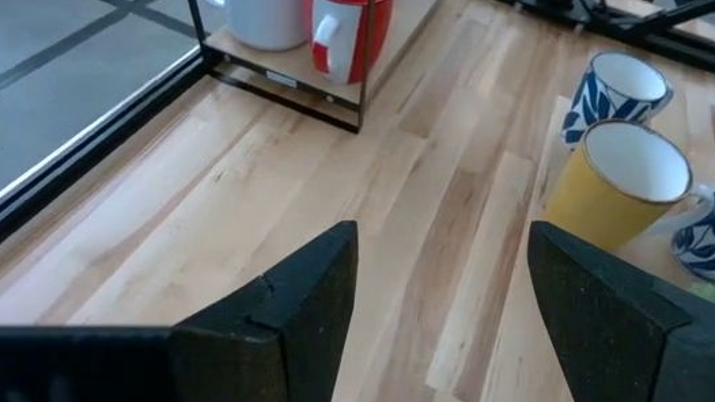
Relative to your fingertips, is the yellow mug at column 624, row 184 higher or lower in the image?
Higher.
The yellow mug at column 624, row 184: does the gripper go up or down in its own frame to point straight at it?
Down.
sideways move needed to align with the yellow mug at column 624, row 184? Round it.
18 centimetres right.
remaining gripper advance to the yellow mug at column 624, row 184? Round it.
Approximately 26 centimetres.
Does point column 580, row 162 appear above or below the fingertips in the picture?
Above.
